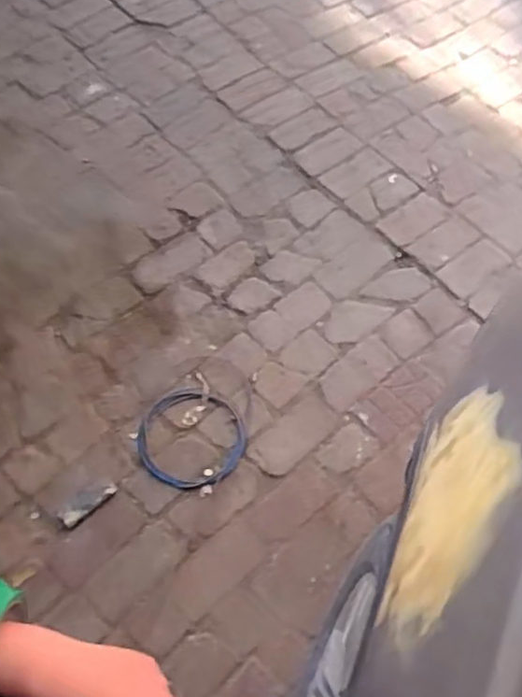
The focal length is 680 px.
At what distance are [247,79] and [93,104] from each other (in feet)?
1.576

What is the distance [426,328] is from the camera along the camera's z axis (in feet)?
5.874

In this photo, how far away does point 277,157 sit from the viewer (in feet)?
6.730

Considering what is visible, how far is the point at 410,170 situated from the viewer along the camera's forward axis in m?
2.086

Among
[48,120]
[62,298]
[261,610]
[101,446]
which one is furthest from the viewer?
[48,120]

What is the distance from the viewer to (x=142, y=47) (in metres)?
2.231

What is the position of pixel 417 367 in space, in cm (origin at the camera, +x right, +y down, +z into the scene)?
(39.3, 4.9, 172.3)

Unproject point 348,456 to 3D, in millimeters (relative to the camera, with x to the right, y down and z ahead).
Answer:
(207, 255, 1609)

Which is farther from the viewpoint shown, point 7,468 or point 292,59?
point 292,59

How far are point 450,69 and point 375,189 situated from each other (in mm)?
566

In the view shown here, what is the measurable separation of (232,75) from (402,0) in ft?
2.361

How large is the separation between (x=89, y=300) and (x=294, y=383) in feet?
1.999

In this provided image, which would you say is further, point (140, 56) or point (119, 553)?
point (140, 56)

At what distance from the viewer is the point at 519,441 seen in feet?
2.005

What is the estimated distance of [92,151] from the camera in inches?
80.16

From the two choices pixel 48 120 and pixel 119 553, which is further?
pixel 48 120

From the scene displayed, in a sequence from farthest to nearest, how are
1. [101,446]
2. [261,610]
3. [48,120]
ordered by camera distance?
[48,120] > [101,446] > [261,610]

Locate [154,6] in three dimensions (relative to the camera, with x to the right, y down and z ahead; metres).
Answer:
(-0.365, -1.169, 2.376)

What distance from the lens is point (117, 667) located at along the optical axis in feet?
1.518

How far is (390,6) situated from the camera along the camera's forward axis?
2408 mm

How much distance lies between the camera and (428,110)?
2.194 metres

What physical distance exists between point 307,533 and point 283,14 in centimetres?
168.8

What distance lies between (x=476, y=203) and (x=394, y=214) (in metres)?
0.279
